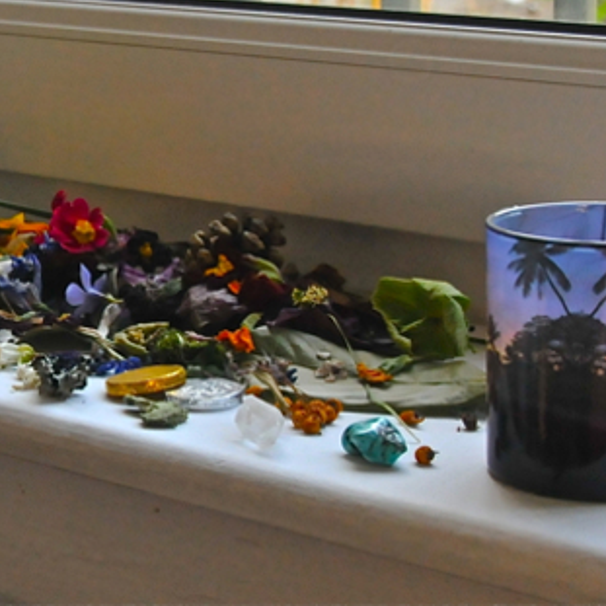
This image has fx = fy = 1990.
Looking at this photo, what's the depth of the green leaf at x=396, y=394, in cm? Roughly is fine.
73
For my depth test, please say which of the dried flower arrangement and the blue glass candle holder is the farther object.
dried flower arrangement
